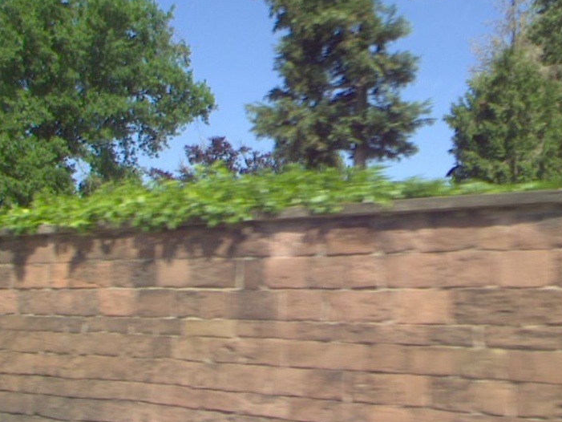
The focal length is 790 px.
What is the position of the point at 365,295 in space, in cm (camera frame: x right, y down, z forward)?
(54, 51, 492)

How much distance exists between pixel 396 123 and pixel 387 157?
0.85 metres

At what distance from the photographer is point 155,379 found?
584 centimetres

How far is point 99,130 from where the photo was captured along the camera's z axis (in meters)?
32.6

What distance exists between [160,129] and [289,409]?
107 ft

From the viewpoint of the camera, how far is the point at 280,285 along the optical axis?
5.29 metres

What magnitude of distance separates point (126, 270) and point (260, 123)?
6092 millimetres

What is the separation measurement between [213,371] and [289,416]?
0.70 m

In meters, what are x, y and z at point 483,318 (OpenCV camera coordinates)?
(1.16, 0.59, 4.44)

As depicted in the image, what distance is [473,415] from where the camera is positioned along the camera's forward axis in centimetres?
444

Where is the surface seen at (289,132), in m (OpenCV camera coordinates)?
(0.14, -1.12, 12.06)

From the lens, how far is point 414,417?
4.61 m

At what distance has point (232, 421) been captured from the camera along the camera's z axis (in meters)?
5.39

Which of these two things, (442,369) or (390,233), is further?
(390,233)

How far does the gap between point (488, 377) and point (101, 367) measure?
3.17 m

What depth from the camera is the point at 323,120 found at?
12330mm

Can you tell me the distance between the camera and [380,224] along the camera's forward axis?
4.92 metres

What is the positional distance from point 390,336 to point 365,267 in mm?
456

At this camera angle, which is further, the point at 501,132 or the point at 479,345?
the point at 501,132

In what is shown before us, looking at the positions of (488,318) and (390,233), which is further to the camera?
(390,233)

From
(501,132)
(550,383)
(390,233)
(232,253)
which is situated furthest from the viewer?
(501,132)

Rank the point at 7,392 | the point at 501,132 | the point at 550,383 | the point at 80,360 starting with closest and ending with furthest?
the point at 550,383 < the point at 80,360 < the point at 7,392 < the point at 501,132

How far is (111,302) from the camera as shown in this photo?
6200 millimetres
